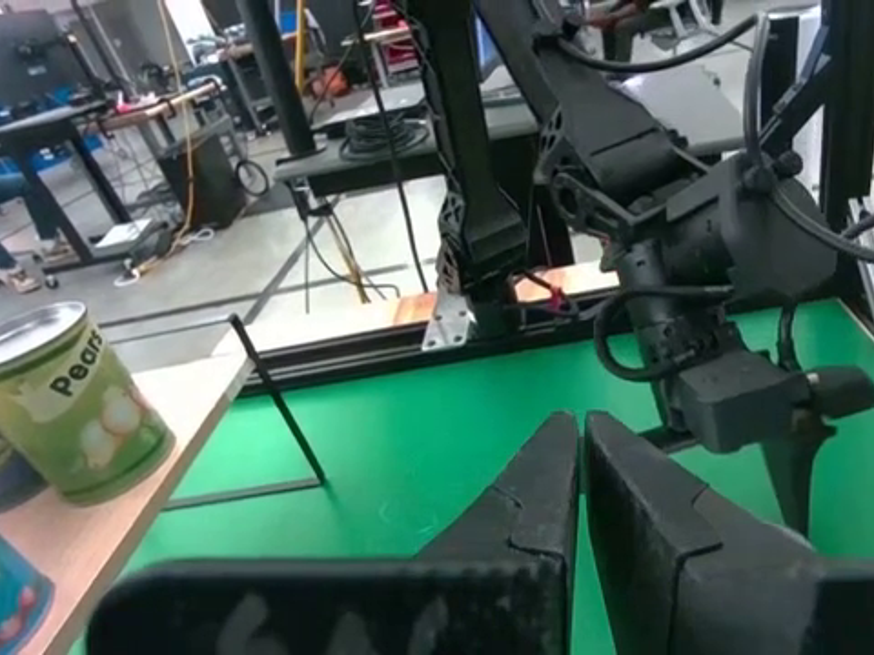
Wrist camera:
**Question:** I'd like the real length of the can near (37, 372), please. Reply in plain English.
**Answer:** In the real world, the longest dimension of the can near (37, 372) is about 11.1 centimetres.

